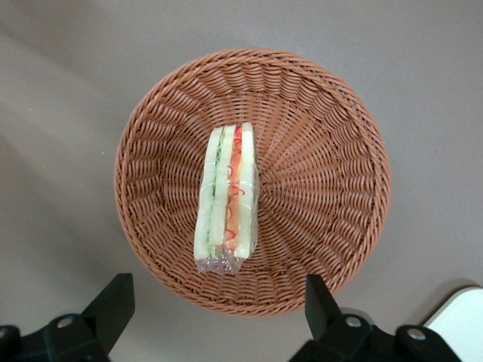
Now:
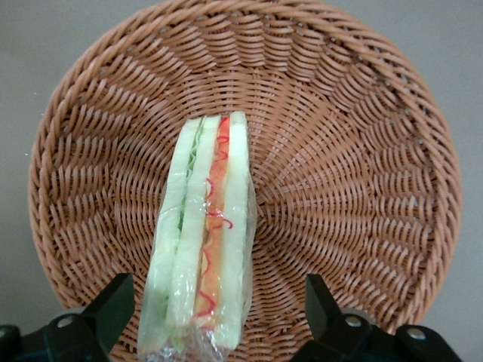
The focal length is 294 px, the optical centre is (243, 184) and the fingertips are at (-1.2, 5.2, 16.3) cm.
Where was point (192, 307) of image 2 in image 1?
[223, 235]
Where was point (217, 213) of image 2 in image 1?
[235, 186]
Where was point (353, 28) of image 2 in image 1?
[318, 71]
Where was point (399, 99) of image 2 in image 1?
[348, 113]
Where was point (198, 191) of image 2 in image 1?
[223, 173]
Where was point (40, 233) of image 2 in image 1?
[121, 203]
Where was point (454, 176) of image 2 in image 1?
[385, 162]
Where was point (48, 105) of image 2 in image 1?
[128, 121]
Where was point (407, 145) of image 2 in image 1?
[356, 142]
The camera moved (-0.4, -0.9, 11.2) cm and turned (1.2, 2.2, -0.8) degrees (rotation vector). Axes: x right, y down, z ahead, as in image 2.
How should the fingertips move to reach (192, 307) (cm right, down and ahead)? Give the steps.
In image 1: (223, 235)
Lens distortion: small
Corrected for the turn = (223, 235) rotated by (-1.2, -2.2, 0.8) degrees = (211, 241)
Shift in y = 241 - 307 = -66 px
Pixels from centre = 241 - 184 = 57 px
Depth = (focal length * move down - pixels from centre * move ahead) / shift = (294 * (-0.9) - 57 * 11.2) / (-66) = (-264.6 - 638.4) / (-66) = -903 / (-66) = 13.7 cm
Right of the camera = (x - centre x) * depth / focal length = (192 - 243) * 13.7 / 294 = -2.4 cm
Down from the camera = (y - centre y) * depth / focal length = (307 - 184) * 13.7 / 294 = 5.7 cm
From the fingertips = (right, down, depth) - fingertips = (-2.4, 5.7, 13.7) - (-1.2, 5.2, 16.3) = (-1.2, 0.5, -2.6) cm
Is that point where the fingertips would close? maybe
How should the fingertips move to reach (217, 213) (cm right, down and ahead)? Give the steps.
In image 1: (235, 186)
Lens distortion: small
Corrected for the turn = (235, 186) rotated by (-1.2, -2.2, 0.8) degrees = (224, 192)
Shift in y = 192 - 213 = -21 px
Pixels from centre = 192 - 184 = 8 px
Depth = (focal length * move down - pixels from centre * move ahead) / shift = (294 * (-0.9) - 8 * 11.2) / (-21) = (-264.6 - 89.6) / (-21) = -354.2 / (-21) = 16.9 cm
Right of the camera = (x - centre x) * depth / focal length = (217 - 243) * 16.9 / 294 = -1.5 cm
Down from the camera = (y - centre y) * depth / focal length = (213 - 184) * 16.9 / 294 = 1.7 cm
From the fingertips = (right, down, depth) - fingertips = (-1.5, 1.7, 16.9) - (-1.2, 5.2, 16.3) = (-0.3, -3.5, 0.6) cm
Is that point where the fingertips would close? no
